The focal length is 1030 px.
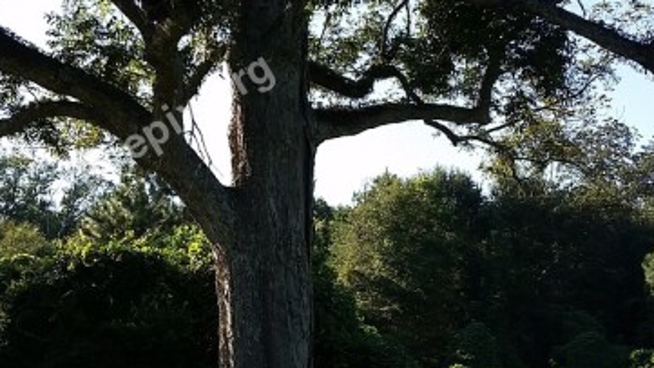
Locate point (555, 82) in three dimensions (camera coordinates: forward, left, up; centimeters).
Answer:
(1431, -305, 137)

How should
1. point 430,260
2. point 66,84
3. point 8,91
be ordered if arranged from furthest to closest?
point 430,260 > point 8,91 > point 66,84

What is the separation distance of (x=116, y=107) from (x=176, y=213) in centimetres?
3346

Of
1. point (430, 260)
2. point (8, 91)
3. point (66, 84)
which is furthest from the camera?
point (430, 260)

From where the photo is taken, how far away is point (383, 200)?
5045 centimetres

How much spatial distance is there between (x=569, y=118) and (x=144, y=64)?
21.8 ft

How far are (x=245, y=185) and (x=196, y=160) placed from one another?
682 millimetres

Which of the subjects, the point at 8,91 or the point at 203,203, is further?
the point at 8,91

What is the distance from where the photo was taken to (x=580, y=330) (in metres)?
51.0

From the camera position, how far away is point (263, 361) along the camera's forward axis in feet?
38.6

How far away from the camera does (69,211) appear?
73.1 meters

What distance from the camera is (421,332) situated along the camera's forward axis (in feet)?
159

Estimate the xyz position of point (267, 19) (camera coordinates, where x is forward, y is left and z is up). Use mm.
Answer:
(11871, 695, 1898)

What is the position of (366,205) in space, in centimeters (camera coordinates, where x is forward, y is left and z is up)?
(5138, -191, -107)

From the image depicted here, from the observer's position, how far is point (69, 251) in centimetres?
2259

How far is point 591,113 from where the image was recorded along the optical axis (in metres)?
16.4

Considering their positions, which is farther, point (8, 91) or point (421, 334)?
point (421, 334)

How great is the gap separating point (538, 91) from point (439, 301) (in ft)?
111

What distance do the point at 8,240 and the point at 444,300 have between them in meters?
21.0

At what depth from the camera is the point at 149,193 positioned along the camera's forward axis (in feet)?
146

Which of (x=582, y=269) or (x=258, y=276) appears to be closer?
(x=258, y=276)

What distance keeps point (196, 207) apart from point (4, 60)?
2.70 m

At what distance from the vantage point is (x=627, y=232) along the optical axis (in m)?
57.5
